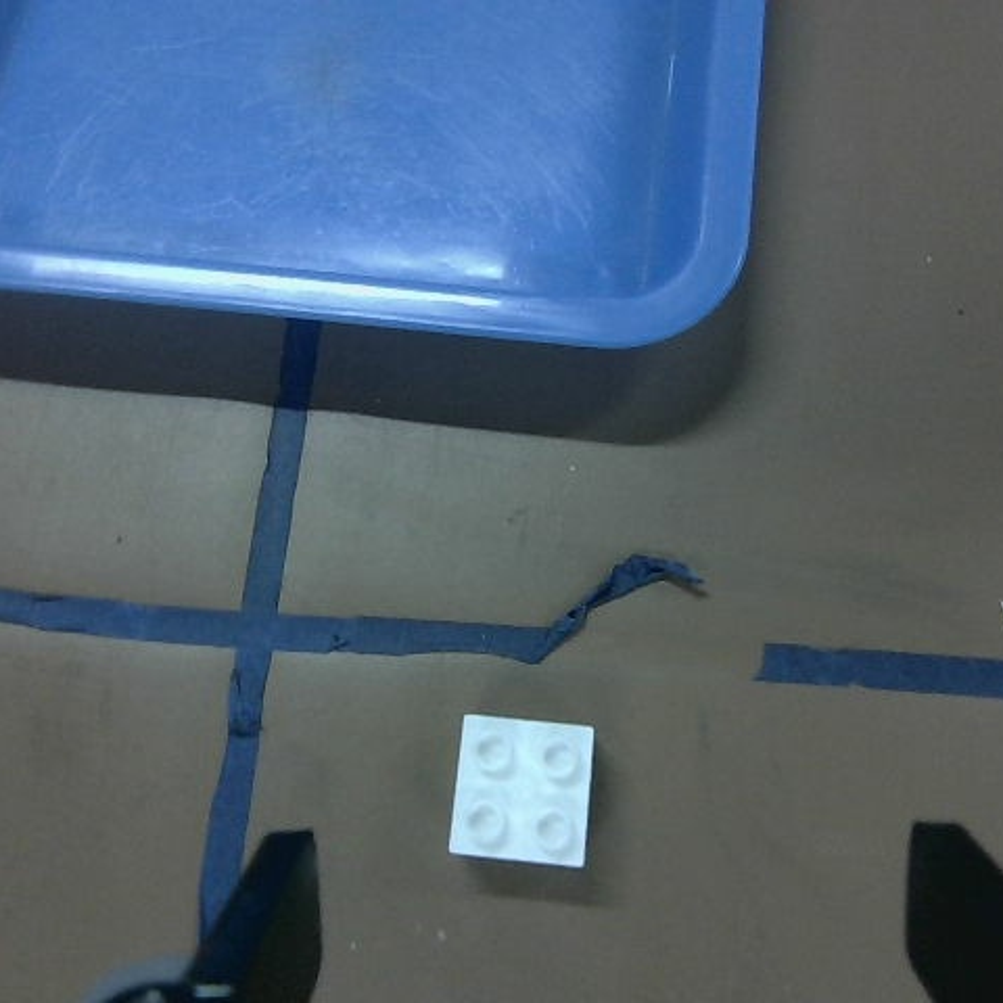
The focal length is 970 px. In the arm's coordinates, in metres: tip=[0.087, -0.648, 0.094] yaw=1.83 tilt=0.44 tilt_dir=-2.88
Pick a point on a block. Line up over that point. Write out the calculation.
Block: pixel (523, 772)
Where the gripper would land: (590, 847)
Gap right in the image ≈ -0.015 m
Gap up in the image ≈ 0.017 m
Image right, in the arm's axes = (cos(yaw), sin(yaw)) = (cos(1.83), sin(1.83)) = (-0.256, 0.967)
Image up, in the arm's axes = (-sin(yaw), cos(yaw)) = (-0.967, -0.256)
Move = gap right · image right + gap up · image up = -0.015 · (-0.256, 0.967) + 0.017 · (-0.967, -0.256) = (-0.013, -0.019) m
New position = tip + move = (0.087, -0.648) + (-0.013, -0.019) = (0.074, -0.667) m
Distance to move = √((-0.013)² + (-0.019)²) = 0.023 m
Lined up before moving (within 0.02 m)? 0.023 ≥ 0.02, so no
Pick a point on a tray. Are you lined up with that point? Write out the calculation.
Tray: pixel (504, 168)
Where the gripper would land: (590, 847)
Gap right in the image ≈ -0.018 m
Gap up in the image ≈ 0.199 m
Image right, in the arm's axes = (cos(yaw), sin(yaw)) = (cos(1.83), sin(1.83)) = (-0.256, 0.967)
Image up, in the arm's axes = (-sin(yaw), cos(yaw)) = (-0.967, -0.256)
Move = gap right · image right + gap up · image up = -0.018 · (-0.256, 0.967) + 0.199 · (-0.967, -0.256) = (-0.188, -0.068) m
New position = tip + move = (0.087, -0.648) + (-0.188, -0.068) = (-0.101, -0.716) m
Distance to move = √((-0.188)² + (-0.068)²) = 0.200 m
Lined up (within 0.02 m)? 0.200 ≥ 0.02, so no
